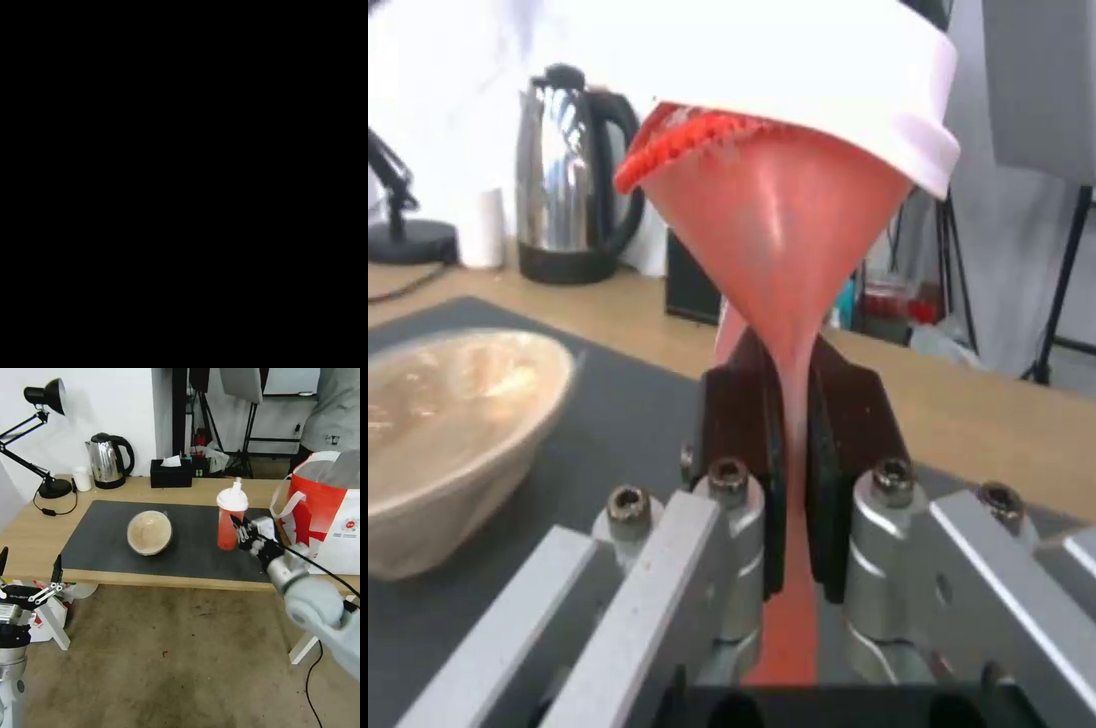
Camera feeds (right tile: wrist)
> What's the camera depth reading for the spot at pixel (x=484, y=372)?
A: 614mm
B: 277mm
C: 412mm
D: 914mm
C
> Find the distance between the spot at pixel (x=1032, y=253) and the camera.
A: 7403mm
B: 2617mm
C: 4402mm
B
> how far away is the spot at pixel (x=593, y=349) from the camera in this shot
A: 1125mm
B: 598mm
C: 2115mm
B
